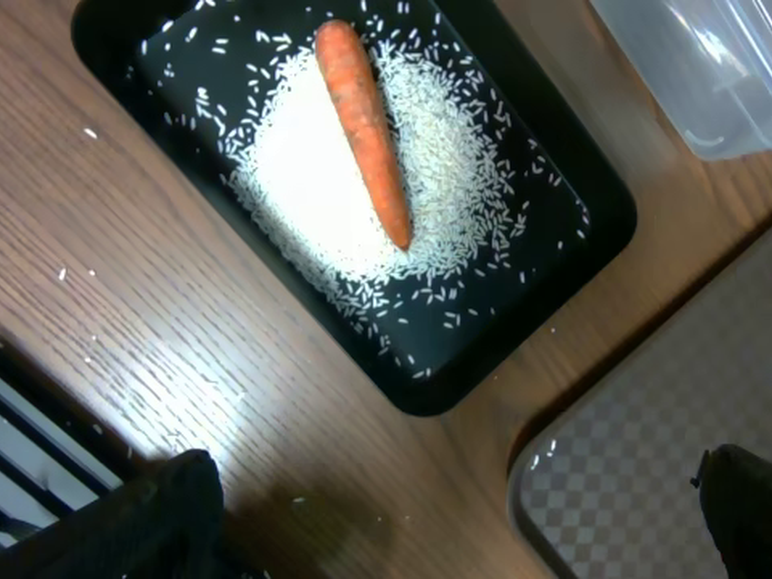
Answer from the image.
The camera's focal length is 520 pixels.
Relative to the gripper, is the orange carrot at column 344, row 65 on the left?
Yes.
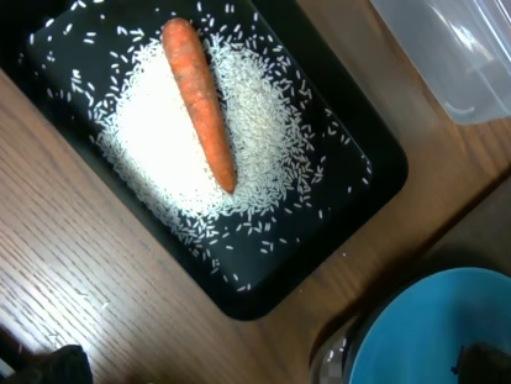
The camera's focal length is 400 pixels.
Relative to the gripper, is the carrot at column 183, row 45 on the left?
Yes.
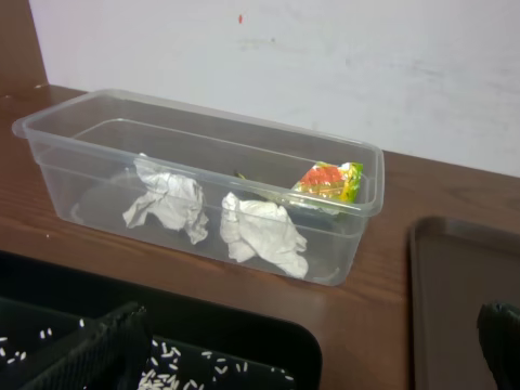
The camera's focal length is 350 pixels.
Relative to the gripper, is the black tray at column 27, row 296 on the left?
Yes.
